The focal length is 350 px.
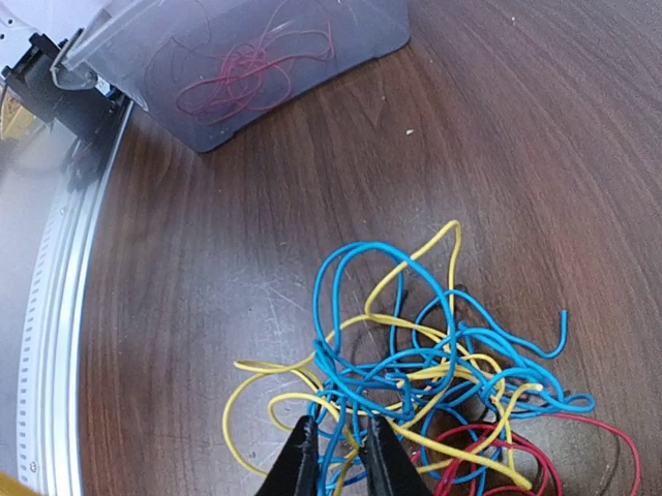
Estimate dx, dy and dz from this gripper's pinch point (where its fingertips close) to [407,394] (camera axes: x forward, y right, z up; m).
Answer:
(0.033, 0.026, -0.003)

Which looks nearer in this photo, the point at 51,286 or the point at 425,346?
the point at 425,346

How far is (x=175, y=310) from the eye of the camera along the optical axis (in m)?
0.203

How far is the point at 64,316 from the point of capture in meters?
0.246

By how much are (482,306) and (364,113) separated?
0.144 m

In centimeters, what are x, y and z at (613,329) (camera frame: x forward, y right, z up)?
(11.8, 12.2, -3.7)

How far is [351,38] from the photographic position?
0.711 ft

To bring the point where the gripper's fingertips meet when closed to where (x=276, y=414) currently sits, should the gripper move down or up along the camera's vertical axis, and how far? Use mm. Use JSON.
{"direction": "down", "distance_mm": 27}

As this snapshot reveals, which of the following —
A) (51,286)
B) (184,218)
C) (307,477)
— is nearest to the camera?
(307,477)

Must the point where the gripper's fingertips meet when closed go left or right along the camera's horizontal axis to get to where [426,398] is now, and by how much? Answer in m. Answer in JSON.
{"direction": "right", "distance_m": 0.036}

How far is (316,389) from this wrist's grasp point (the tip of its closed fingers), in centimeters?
6.4

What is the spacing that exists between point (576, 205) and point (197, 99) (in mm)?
239

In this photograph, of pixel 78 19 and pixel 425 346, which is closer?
pixel 425 346

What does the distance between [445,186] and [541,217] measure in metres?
0.053

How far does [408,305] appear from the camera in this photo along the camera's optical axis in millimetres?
158

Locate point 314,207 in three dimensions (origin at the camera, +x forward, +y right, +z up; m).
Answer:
(0.199, -0.012, 0.022)

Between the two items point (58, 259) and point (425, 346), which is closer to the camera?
point (425, 346)

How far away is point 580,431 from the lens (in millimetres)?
107

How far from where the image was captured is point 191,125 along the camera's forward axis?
0.230 meters

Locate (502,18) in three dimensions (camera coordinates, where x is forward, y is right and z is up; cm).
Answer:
(22.1, 13.5, 18.5)

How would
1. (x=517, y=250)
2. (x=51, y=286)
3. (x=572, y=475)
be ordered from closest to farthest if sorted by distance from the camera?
(x=572, y=475), (x=517, y=250), (x=51, y=286)

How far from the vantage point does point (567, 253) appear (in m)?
0.140

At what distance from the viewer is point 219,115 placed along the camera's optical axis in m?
0.232

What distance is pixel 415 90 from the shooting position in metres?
0.214

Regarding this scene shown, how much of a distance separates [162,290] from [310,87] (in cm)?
18.0

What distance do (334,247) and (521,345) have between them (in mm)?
104

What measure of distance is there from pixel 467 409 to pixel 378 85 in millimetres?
207
